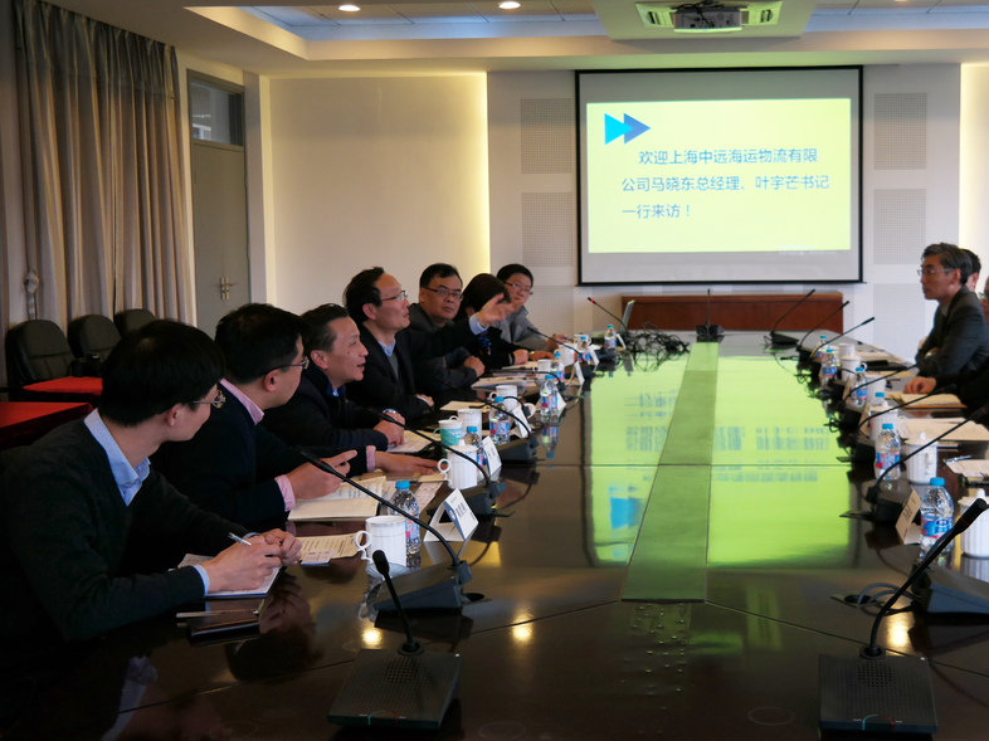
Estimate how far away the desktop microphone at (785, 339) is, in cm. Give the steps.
Edge pixels: (812, 289), (793, 347)
Real span across the view: about 38.1 cm
Span in pixels = sqrt((812 - 793)^2 + (347 - 289)^2) = 61 px
Focal length: about 1260 px
Depth = focal length * real span / span in pixels = 1260 * 38.1 / 61 = 787.0 cm
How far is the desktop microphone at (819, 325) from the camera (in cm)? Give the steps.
Edge pixels: (796, 347), (848, 300)
Real span across the view: about 36.0 cm
Span in pixels = sqrt((848 - 796)^2 + (347 - 300)^2) = 70 px
Depth = focal length * real span / span in pixels = 1260 * 36.0 / 70 = 648.0 cm
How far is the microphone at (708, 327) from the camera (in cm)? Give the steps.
Edge pixels: (710, 288), (710, 342)
Real span across the view: about 35.5 cm
Span in pixels = 342 - 288 = 54 px
Depth = focal length * real span / span in pixels = 1260 * 35.5 / 54 = 828.3 cm
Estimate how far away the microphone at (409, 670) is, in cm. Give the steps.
Edge pixels: (382, 551), (333, 723)
Real span across the view: about 23.9 cm
Span in pixels = sqrt((382 - 333)^2 + (723 - 551)^2) = 179 px
Depth = focal length * real span / span in pixels = 1260 * 23.9 / 179 = 168.2 cm
